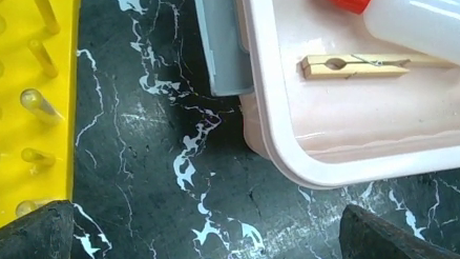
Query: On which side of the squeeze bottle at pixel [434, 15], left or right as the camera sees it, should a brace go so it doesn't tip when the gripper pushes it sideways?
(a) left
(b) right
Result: b
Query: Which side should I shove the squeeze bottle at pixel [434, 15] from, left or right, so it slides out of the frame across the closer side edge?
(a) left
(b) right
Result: a
